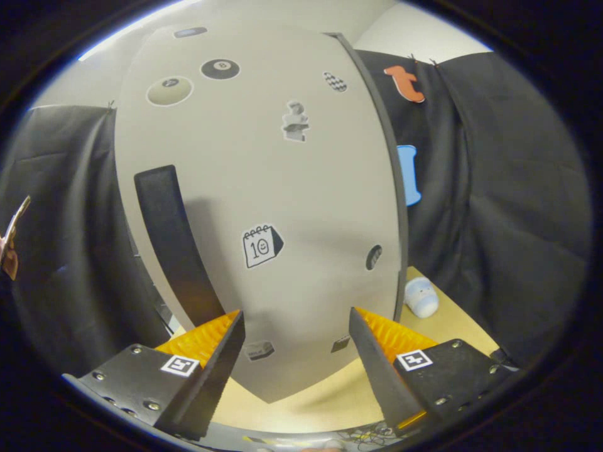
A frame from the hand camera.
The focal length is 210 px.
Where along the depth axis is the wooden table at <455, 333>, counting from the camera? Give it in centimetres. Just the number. 47
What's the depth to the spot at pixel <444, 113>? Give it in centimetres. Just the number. 79
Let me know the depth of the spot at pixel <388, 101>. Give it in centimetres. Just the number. 78
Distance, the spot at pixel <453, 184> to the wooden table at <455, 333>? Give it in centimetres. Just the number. 89
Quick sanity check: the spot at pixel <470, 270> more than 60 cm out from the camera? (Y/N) Y
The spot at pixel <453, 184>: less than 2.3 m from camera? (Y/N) Y
